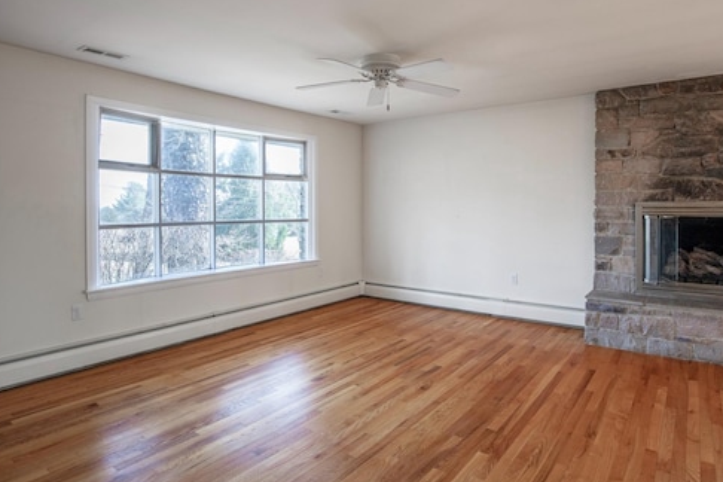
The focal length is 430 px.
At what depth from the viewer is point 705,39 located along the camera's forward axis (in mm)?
2868

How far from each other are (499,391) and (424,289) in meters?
2.82

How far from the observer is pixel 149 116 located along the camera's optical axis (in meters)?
4.17

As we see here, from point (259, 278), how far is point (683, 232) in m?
4.56

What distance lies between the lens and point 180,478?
7.49ft

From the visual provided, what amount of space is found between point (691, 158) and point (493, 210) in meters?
2.07

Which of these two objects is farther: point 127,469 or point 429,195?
point 429,195

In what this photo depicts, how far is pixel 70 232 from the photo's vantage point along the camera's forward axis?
3.69 metres

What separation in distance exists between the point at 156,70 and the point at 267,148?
169cm

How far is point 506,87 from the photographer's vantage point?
13.8 ft

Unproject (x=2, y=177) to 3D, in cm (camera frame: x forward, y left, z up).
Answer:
(333, 270, 49)

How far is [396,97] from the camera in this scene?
15.3 ft

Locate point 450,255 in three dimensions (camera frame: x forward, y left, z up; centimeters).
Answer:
(569, -120, -18)

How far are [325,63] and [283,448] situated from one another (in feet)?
9.32

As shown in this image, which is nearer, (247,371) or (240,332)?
(247,371)

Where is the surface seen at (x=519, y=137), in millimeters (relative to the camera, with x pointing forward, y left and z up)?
(4953, -1912, 1249)

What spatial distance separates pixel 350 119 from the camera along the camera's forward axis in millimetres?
6022

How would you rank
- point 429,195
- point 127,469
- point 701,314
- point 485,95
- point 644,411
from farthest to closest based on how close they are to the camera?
point 429,195 > point 485,95 > point 701,314 > point 644,411 > point 127,469

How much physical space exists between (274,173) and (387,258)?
6.82 ft

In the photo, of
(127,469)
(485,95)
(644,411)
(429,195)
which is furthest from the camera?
(429,195)

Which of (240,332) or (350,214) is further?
(350,214)

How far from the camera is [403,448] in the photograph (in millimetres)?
2496

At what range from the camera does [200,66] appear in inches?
145
